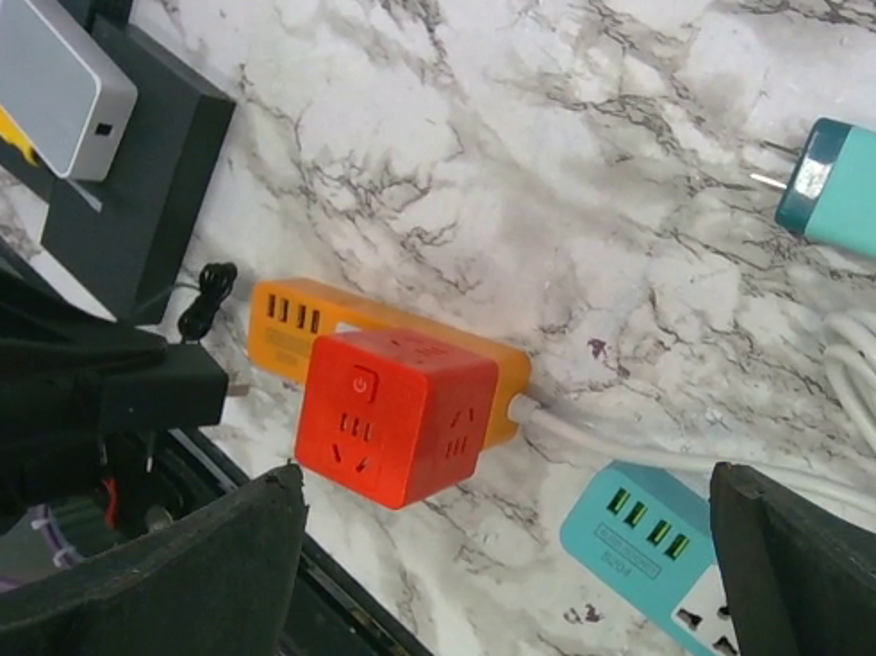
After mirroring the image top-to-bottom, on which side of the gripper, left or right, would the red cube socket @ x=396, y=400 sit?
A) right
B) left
B) left
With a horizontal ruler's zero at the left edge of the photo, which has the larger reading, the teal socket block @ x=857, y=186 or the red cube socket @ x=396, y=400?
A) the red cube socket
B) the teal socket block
B) the teal socket block
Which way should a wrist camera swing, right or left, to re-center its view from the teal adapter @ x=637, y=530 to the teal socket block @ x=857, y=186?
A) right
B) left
A) right
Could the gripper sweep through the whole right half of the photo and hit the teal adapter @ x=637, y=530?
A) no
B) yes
B) yes
